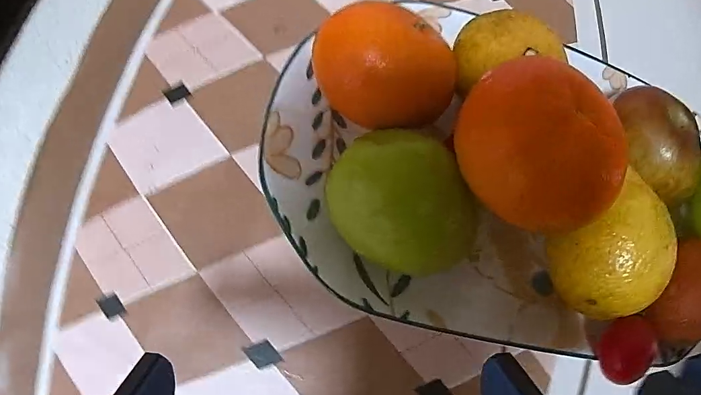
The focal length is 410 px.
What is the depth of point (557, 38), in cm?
14.5
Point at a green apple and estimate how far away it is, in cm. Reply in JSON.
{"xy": [397, 196], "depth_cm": 13.8}
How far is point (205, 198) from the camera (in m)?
0.198
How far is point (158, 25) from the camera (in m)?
0.217
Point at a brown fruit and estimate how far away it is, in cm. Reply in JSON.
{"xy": [658, 123], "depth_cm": 13.5}
